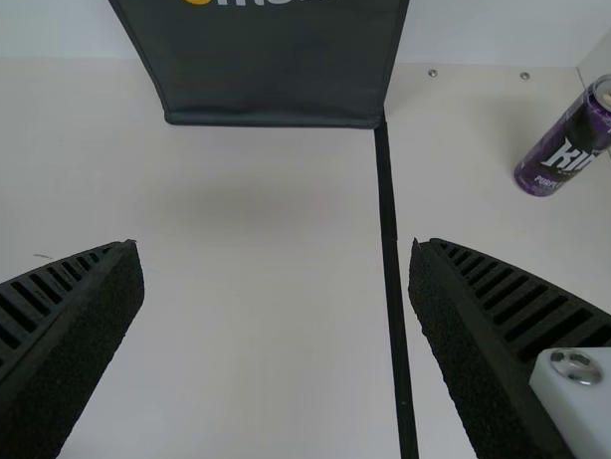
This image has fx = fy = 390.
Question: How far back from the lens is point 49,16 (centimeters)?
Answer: 53 cm or so.

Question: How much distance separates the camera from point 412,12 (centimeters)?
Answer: Roughly 52 cm from the viewpoint.

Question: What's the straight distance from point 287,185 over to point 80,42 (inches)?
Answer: Close to 15 in.

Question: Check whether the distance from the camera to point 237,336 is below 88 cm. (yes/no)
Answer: Yes

